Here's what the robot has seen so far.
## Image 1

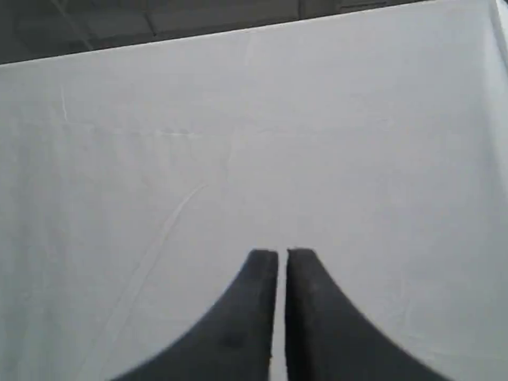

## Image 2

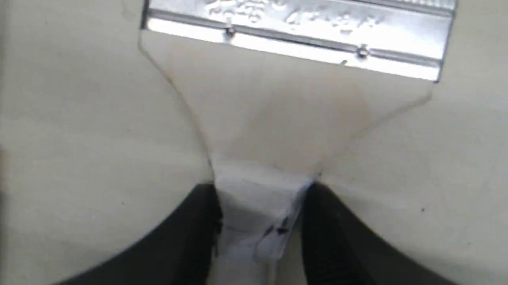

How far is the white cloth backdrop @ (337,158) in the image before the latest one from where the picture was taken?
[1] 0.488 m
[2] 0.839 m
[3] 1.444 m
[1] 0.488 m
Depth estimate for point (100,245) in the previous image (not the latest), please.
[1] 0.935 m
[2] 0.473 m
[2] 0.473 m
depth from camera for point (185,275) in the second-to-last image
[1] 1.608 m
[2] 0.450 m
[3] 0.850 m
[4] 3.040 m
[2] 0.450 m
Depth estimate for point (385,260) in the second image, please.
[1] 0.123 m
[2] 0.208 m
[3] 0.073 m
[3] 0.073 m
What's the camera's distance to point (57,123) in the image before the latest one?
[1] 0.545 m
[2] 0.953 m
[1] 0.545 m
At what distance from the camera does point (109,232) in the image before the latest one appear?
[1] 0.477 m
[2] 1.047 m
[1] 0.477 m
